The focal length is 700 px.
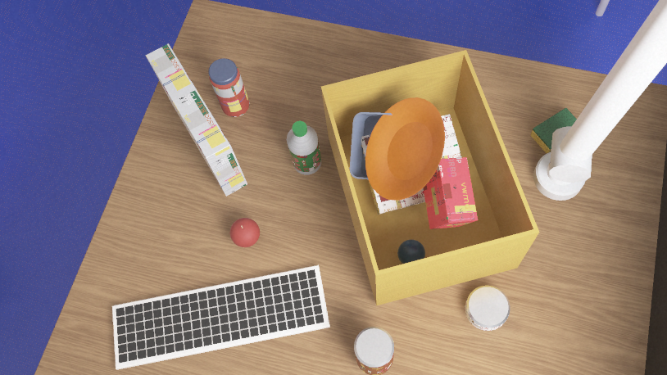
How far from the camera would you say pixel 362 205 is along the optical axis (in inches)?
59.39

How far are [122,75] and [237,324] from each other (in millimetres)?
1498

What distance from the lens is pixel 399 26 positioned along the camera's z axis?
8.557 feet

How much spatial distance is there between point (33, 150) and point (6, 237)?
0.33m

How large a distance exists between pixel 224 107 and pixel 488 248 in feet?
2.25

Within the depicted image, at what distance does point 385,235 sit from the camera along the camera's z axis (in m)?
1.48

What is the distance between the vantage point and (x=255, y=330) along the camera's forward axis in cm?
140.2

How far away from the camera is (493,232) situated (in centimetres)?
146.5

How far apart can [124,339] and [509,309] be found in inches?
30.24

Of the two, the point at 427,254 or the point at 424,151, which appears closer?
the point at 424,151

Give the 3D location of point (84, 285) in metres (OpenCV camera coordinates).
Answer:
(-0.525, 0.207, 1.479)

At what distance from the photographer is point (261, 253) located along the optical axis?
148.3cm

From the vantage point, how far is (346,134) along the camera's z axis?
157.4 cm

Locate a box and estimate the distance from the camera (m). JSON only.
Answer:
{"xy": [450, 195], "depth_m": 1.272}

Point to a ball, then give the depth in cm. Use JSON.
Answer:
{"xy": [410, 251], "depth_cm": 140.2}

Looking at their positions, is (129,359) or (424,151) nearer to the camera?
(424,151)

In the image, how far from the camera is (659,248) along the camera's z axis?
1.42 m

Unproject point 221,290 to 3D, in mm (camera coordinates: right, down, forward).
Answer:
(-230, 211, 1439)

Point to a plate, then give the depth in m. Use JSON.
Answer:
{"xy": [405, 148], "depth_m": 1.348}
